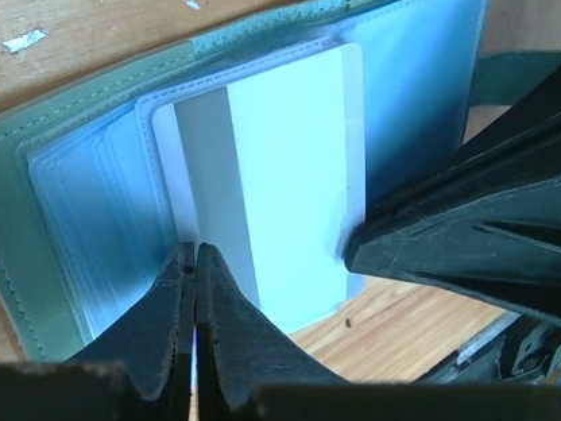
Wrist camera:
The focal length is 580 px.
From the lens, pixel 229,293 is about 11 cm away.
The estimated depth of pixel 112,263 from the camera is 13 cm.
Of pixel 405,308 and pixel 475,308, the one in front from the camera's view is pixel 405,308.
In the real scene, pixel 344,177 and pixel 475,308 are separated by 18 cm, point to point.
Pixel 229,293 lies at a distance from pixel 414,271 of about 8 cm.
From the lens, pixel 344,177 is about 16 cm away.
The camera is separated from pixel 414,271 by 18 cm.
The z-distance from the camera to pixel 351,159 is 16 cm.
